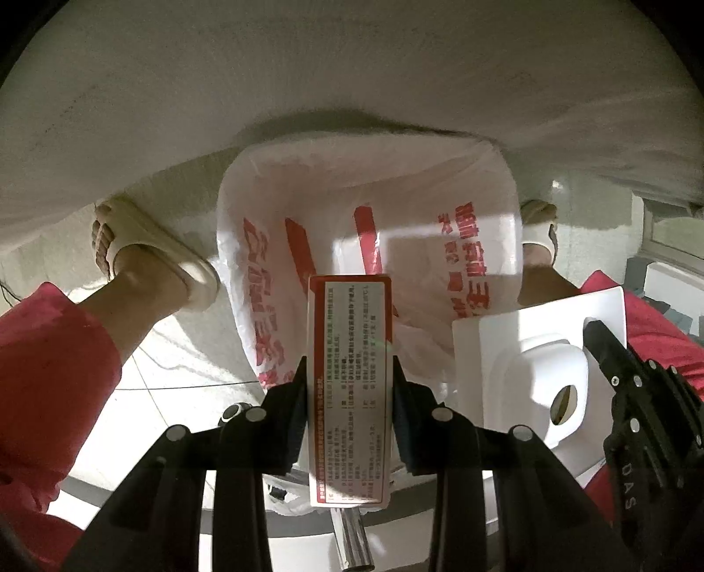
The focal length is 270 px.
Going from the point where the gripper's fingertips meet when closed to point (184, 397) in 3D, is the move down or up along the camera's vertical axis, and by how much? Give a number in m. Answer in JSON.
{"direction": "down", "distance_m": 0.165}

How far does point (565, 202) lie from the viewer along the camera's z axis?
458 mm

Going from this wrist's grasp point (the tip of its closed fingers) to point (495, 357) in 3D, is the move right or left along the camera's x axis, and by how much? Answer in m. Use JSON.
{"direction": "right", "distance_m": 0.066}

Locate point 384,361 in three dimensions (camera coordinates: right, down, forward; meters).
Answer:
(0.013, 0.025, 0.098)

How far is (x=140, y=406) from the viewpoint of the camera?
421mm

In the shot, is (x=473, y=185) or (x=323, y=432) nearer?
(x=323, y=432)

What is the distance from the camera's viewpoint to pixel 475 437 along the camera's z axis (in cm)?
6.4

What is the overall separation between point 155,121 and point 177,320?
398 millimetres

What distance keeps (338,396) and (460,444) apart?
0.159 feet

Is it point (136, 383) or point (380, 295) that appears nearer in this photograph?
point (380, 295)

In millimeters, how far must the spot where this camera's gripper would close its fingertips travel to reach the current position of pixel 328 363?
35

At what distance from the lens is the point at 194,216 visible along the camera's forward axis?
34.2cm

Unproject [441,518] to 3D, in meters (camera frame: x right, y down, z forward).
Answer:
(0.020, 0.047, 0.041)

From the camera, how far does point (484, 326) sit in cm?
10.7

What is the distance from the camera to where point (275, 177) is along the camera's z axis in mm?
182

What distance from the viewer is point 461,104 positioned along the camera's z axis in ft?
0.329

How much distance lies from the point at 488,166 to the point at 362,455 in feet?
0.709

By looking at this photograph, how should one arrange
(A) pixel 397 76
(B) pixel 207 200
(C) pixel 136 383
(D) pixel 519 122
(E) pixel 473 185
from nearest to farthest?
(A) pixel 397 76 → (D) pixel 519 122 → (E) pixel 473 185 → (B) pixel 207 200 → (C) pixel 136 383

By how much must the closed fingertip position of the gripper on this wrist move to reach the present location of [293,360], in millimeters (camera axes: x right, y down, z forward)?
(-56, 29, 128)

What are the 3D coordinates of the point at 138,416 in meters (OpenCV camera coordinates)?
(-0.482, 0.276, 0.427)

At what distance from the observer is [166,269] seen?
0.310m

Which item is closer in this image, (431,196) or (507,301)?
(507,301)

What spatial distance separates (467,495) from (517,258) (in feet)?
0.693

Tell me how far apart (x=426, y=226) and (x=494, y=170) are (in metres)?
0.143

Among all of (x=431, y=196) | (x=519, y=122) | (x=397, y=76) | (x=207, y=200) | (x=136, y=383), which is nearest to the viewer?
(x=397, y=76)

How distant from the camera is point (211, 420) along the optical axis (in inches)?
17.89

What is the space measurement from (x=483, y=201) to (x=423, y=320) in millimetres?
158
